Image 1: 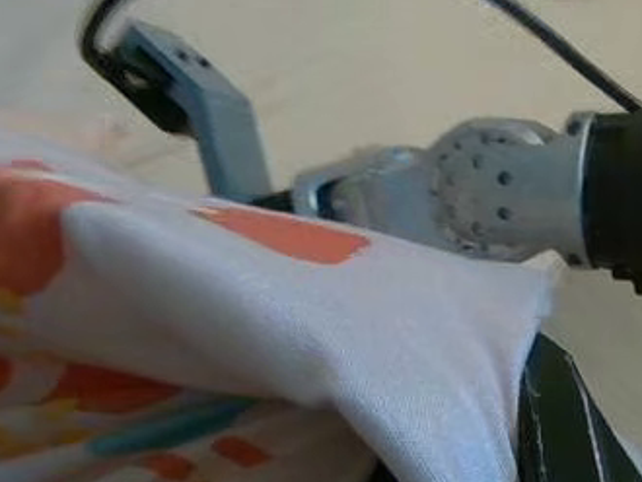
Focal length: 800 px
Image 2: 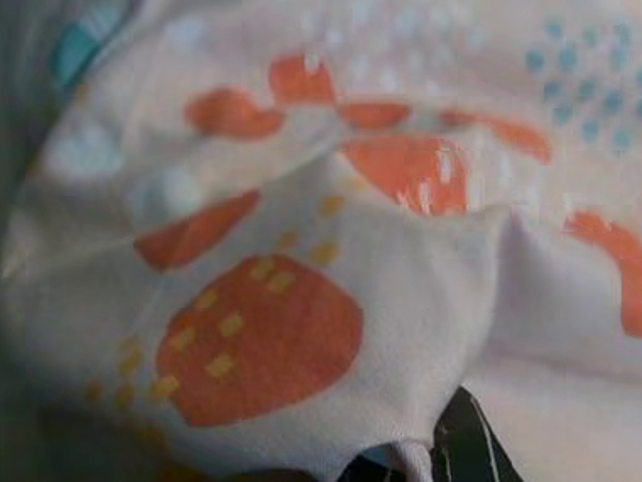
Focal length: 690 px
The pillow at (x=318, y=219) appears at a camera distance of 3.7 in.
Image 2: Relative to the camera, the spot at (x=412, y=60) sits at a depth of 7.1 in.
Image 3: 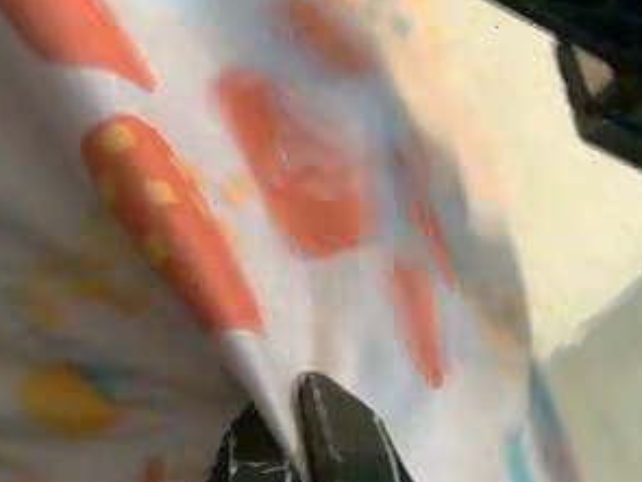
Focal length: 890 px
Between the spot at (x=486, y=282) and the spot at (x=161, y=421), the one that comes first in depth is the spot at (x=161, y=421).
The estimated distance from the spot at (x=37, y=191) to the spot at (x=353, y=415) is 2.2 in.
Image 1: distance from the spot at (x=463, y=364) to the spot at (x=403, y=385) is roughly 0.3 in
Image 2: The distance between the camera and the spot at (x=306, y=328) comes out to 3.2 in.
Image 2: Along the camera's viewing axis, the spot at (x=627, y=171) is 6.9 in out.
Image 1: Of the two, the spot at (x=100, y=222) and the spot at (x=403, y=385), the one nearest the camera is the spot at (x=403, y=385).
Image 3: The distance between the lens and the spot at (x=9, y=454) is 4.9 in.
